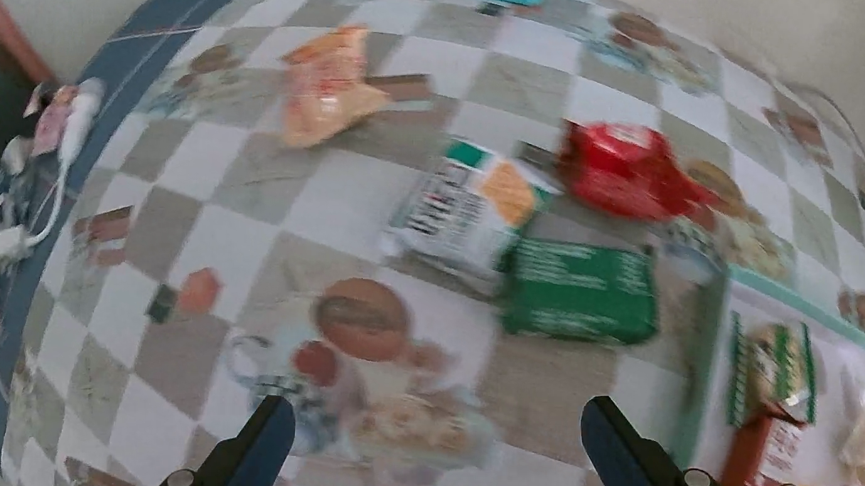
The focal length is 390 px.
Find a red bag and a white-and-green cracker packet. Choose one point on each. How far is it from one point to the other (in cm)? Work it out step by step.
Red bag: pixel (626, 172), depth ≈ 15.9 cm
White-and-green cracker packet: pixel (469, 209), depth ≈ 17.8 cm
Gap across the image ≈ 7.6 cm
Depth gap = 17.8 − 15.9 = 1.9 cm
Total distance = √(gap across the image² + depth gap²) = √(7.6² + 1.9²) = 7.8 cm
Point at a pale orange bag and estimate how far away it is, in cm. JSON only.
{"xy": [331, 90], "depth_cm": 19.3}
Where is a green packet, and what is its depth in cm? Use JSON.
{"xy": [582, 291], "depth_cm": 16.6}
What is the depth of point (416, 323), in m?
0.19
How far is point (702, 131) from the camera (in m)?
0.22
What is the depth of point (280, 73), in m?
0.25
